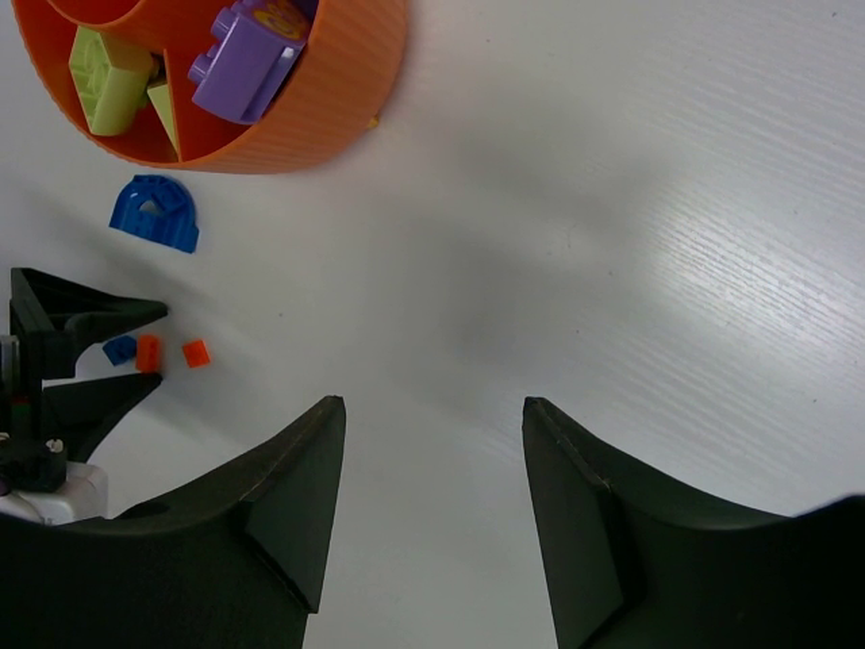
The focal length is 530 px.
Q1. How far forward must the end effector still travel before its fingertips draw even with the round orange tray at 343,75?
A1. Close to 12.8 cm.

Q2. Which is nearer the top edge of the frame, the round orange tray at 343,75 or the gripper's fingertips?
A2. The round orange tray at 343,75 is nearer the top of the frame than the gripper's fingertips.

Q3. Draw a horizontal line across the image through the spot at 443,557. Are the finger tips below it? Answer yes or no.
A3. No.

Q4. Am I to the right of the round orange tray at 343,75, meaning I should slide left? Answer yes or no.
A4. yes

